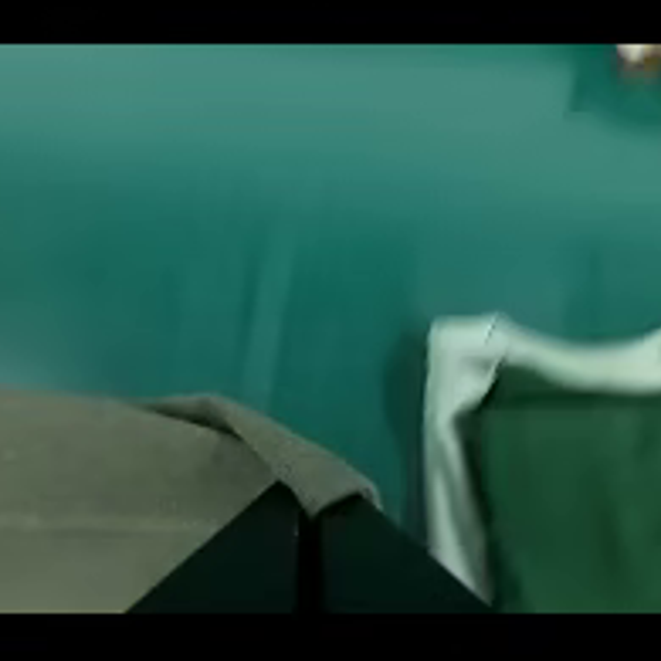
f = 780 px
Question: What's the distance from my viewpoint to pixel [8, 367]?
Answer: 50.1 centimetres

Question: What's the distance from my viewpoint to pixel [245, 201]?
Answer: 56.8 centimetres

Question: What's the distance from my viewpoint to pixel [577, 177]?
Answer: 61.5 centimetres

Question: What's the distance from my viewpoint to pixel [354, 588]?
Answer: 10.9 centimetres

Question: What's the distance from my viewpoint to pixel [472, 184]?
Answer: 60.3 centimetres

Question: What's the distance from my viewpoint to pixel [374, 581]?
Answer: 11.0 centimetres

